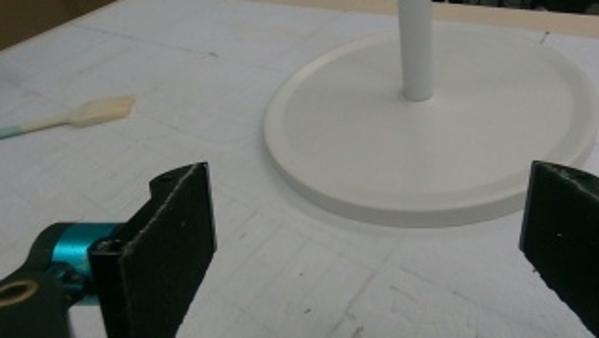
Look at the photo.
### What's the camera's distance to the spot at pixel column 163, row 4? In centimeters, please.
59.6 centimeters

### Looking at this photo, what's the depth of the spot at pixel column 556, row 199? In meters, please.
0.085 meters

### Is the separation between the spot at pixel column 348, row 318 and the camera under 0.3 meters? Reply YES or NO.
YES

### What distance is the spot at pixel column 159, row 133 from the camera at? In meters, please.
0.321 meters

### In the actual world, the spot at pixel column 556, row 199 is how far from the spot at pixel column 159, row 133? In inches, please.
11.3 inches

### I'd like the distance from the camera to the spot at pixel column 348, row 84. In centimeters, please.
29.4 centimeters

